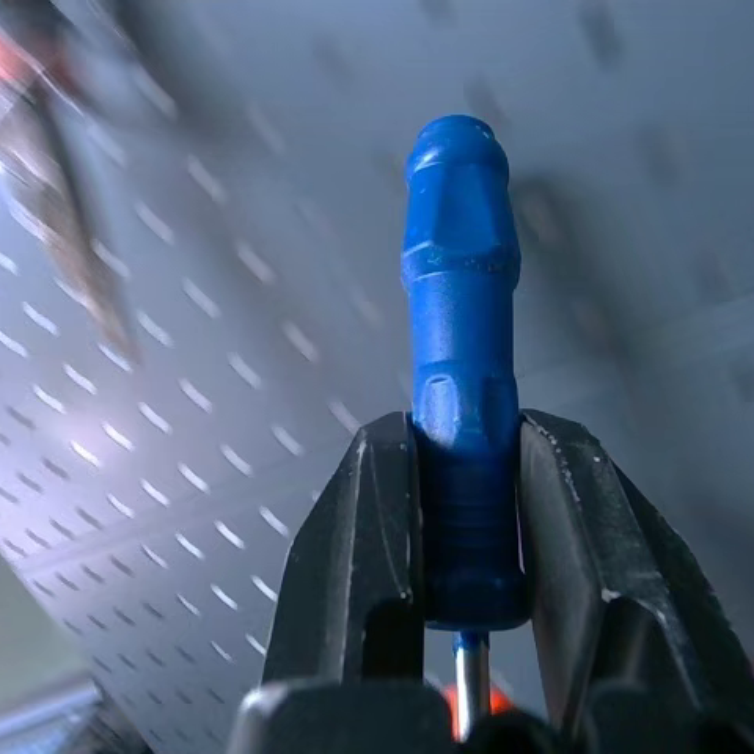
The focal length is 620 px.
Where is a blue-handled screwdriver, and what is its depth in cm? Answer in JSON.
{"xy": [461, 316], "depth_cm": 9.6}
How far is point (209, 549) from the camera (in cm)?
23.8
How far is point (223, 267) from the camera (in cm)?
17.8
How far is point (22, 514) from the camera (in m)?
0.287
